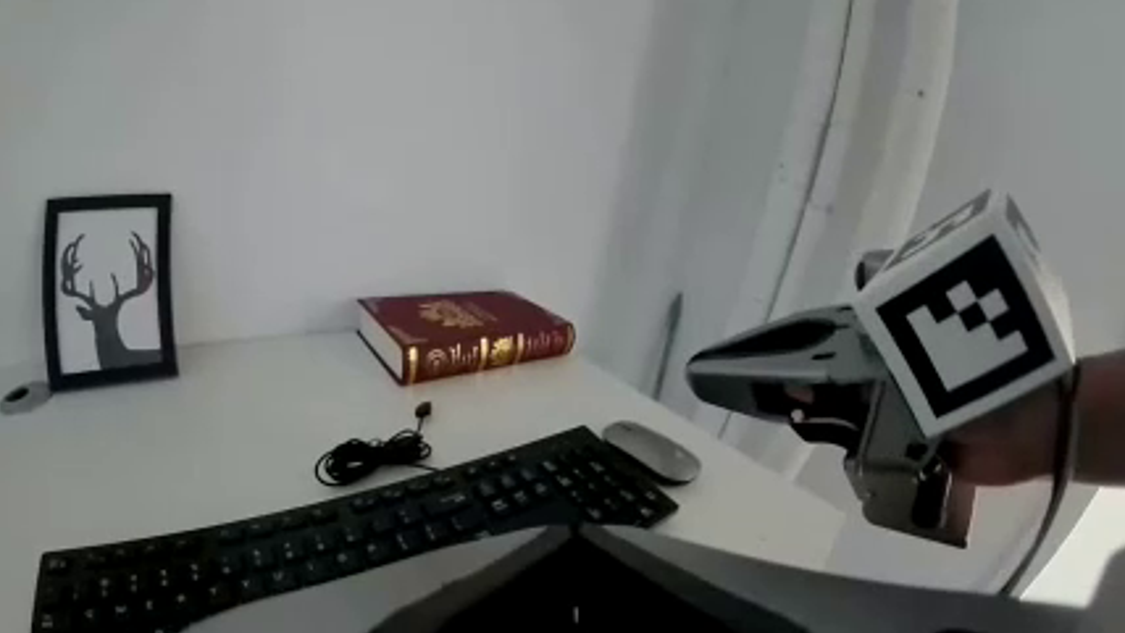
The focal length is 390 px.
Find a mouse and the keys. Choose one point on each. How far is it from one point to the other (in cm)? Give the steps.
Mouse: at (650, 450), depth: about 38.1 cm
Keys: at (324, 550), depth: about 20.4 cm
Gap in the image plane: about 23.6 cm
Depth gap = 38.1 - 20.4 = 17.7 cm
Straight-line distance = sqrt(gap in the image plane^2 + depth gap^2) = sqrt(23.6^2 + 17.7^2) = 29.5 cm
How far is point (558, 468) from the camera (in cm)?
32.5
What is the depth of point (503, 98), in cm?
56.7
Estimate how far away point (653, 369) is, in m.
1.159
